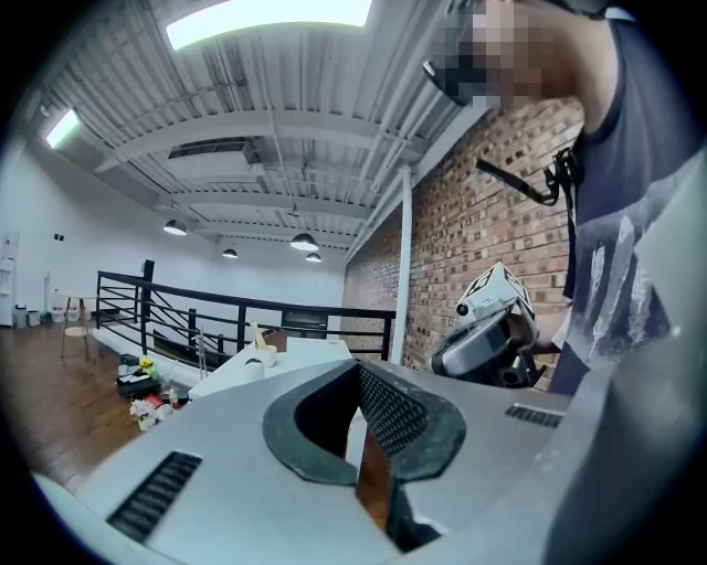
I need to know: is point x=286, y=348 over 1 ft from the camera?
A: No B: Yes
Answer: B
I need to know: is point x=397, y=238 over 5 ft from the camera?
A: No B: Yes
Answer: B
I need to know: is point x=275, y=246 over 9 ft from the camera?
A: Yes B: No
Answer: A
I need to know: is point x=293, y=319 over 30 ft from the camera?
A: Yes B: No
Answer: B
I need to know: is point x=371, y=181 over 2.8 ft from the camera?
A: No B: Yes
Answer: B
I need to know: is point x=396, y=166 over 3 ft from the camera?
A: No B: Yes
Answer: B
